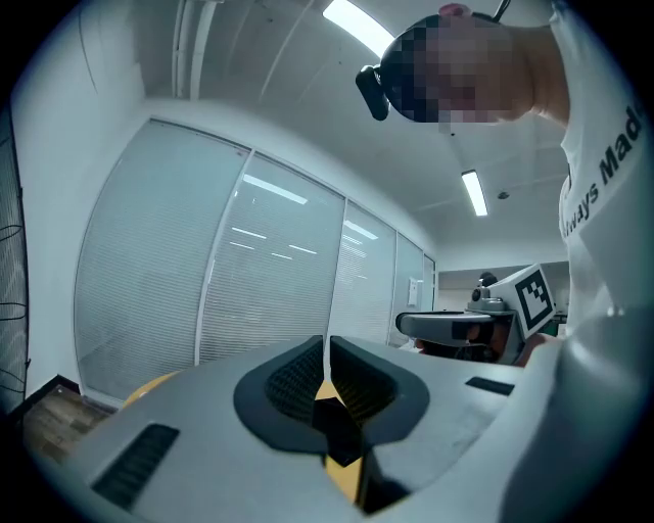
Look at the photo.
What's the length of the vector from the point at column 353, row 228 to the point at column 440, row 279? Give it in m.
3.82

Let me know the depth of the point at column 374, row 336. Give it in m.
1.90

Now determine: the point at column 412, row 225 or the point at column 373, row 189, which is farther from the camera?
point at column 412, row 225

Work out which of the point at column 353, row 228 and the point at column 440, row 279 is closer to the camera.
point at column 353, row 228

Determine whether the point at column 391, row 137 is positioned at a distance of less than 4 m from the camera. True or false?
true

